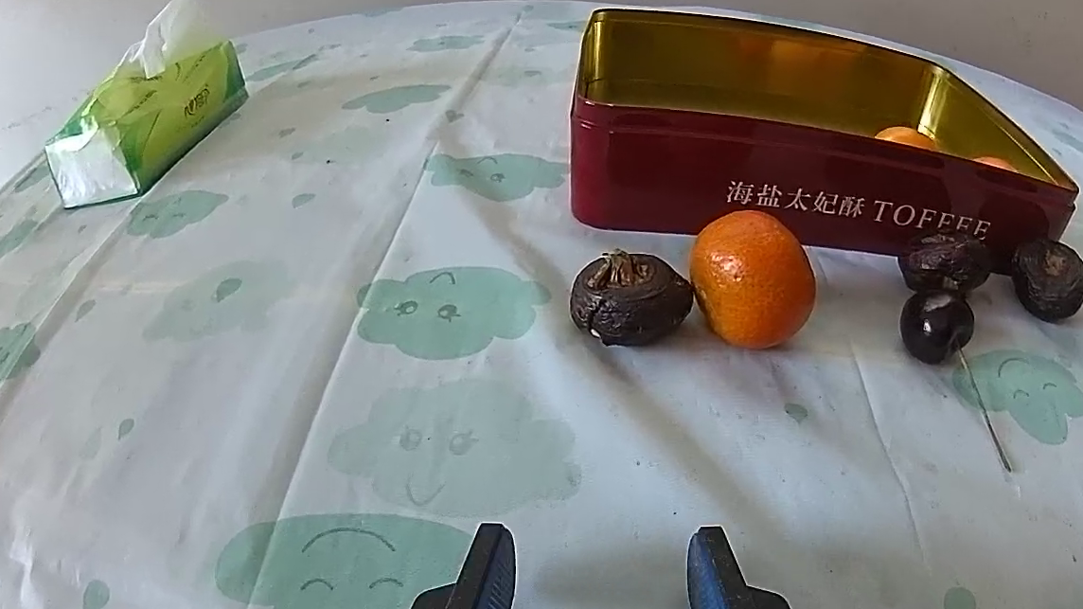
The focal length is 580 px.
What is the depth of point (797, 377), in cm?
17.4
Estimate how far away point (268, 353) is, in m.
0.174
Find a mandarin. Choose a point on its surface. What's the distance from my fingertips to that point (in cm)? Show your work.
Where the fingertips would meet: at (598, 541), depth ≈ 13.1 cm
Mandarin: at (752, 279), depth ≈ 15.5 cm
Ahead = object depth - fingertip depth = 15.5 - 13.1 = 2.4 cm
Right of the fingertips ≈ 4.2 cm
Down from the fingertips ≈ -6.5 cm
Distance = √(ahead² + right² + down²) = √(2.4² + 4.2² + (-6.5)²) = 8.1 cm
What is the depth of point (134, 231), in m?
0.228
